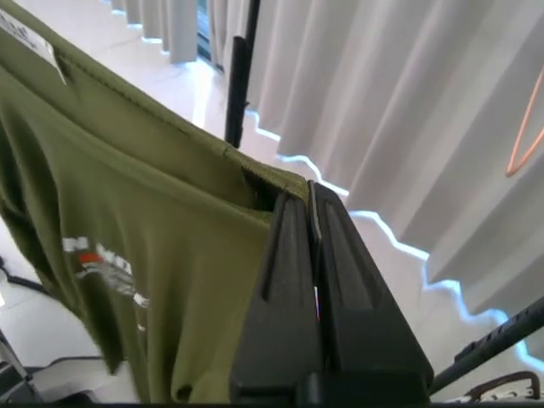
From the camera, how far is the spot at x=271, y=103? [feet] A rough figure will do. Tell me briefly. -> It's 6 feet away.
Hey, which is nearer the camera, the spot at x=377, y=223 or the spot at x=433, y=300? Tell me briefly. -> Closer: the spot at x=433, y=300
By how much does the camera's distance to the spot at x=74, y=28 exceed its distance to the spot at x=416, y=149? [feet] A rough figure will do. Tell me briefly. -> About 3 feet further away.
Tell me how far into the scene the spot at x=392, y=226 sits, measured from the camera. [feet] A rough figure will do. Tell me briefly. -> I'd say 5 feet.
Guess how far the spot at x=494, y=141 is from the lens. [feet] A rough figure will do. Tell me briefly. -> It's about 3 feet away.
